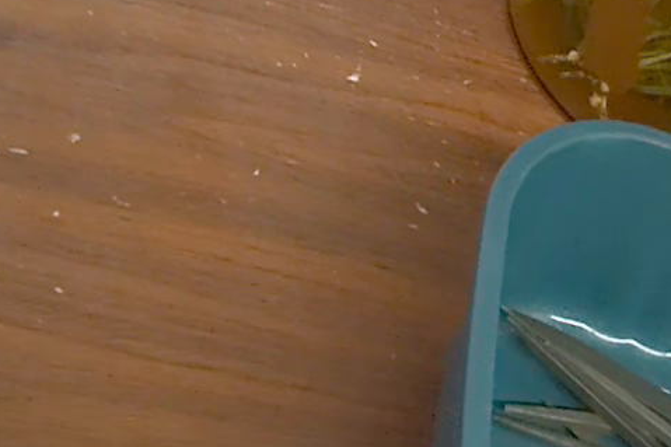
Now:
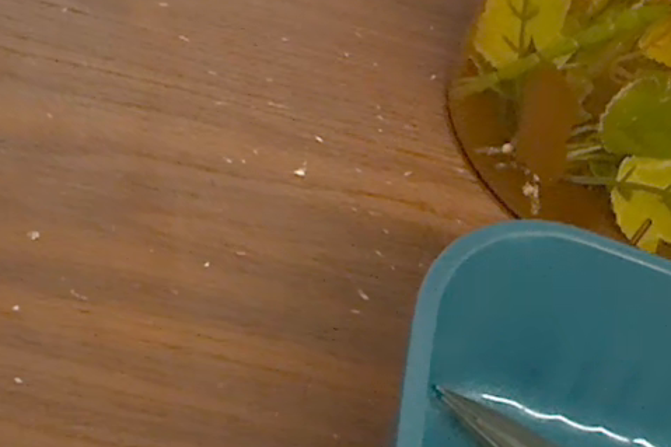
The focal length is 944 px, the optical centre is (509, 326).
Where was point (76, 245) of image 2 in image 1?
[118, 150]
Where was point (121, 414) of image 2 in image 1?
[167, 327]
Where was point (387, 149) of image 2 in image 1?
[445, 56]
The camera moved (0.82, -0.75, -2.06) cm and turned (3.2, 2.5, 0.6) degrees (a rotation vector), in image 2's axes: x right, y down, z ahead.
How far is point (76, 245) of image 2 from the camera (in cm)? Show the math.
In image 1: (118, 150)
Lens distortion: small, but non-square pixels can throw off triangulation
Estimated depth ≈ 27.5 cm
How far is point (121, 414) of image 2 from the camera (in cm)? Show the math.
In image 1: (167, 327)
Lens distortion: small, but non-square pixels can throw off triangulation
Estimated depth ≈ 25.1 cm
